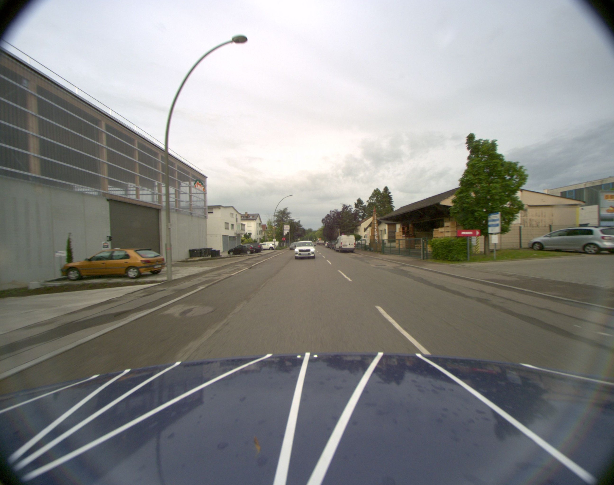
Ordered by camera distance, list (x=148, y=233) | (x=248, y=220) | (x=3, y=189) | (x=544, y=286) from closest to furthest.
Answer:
(x=544, y=286), (x=3, y=189), (x=148, y=233), (x=248, y=220)

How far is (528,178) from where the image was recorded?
12901mm

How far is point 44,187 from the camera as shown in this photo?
13.1 meters

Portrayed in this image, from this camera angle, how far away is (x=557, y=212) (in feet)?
70.6

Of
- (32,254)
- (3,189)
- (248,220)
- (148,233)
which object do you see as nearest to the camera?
(3,189)

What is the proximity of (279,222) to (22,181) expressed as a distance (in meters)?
65.2

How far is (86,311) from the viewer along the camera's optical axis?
582 centimetres

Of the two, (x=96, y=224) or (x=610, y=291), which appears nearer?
(x=610, y=291)

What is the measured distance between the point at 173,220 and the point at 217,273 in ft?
59.7

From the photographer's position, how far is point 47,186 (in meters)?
13.2

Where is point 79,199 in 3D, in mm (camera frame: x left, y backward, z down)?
(16029, -15074, -3140)

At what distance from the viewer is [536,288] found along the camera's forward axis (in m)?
7.47

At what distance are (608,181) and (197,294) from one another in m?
55.4

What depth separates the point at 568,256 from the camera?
1260cm

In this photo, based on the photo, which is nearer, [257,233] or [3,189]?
[3,189]

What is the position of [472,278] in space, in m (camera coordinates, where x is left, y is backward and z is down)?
(-7.49, -9.83, 1.52)

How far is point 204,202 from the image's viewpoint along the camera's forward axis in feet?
112

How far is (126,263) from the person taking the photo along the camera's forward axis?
9.74 m

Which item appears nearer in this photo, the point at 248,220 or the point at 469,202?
the point at 469,202

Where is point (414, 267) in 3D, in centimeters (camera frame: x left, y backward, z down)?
(-699, -1414, 152)

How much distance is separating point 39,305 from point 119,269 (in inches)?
114

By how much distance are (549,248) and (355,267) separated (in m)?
13.0

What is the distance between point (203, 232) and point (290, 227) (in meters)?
29.0
